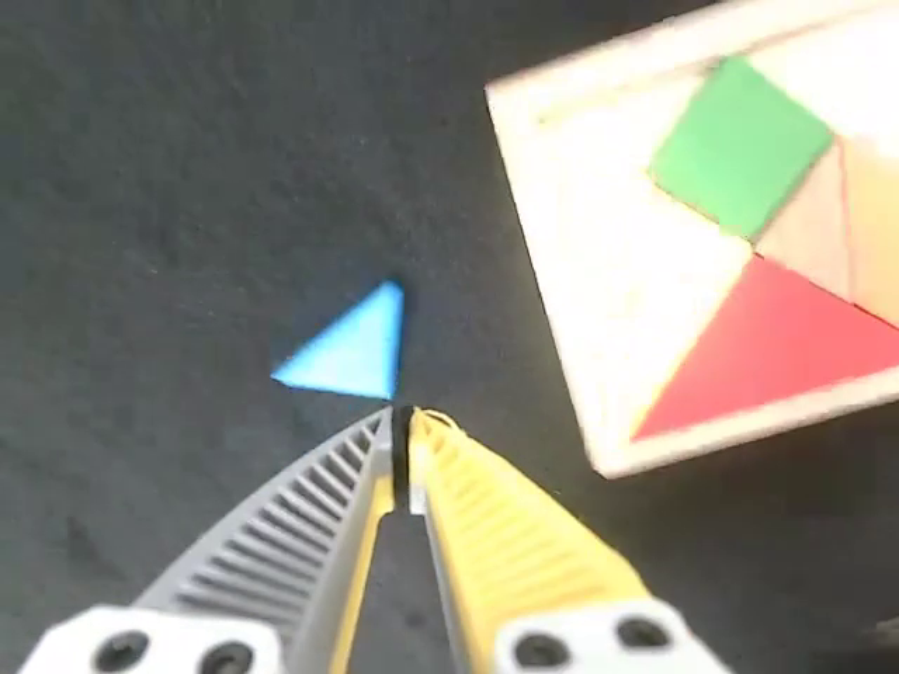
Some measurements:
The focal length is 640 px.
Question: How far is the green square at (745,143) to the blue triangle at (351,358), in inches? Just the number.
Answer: 5.0

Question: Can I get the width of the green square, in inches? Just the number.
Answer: 1.5

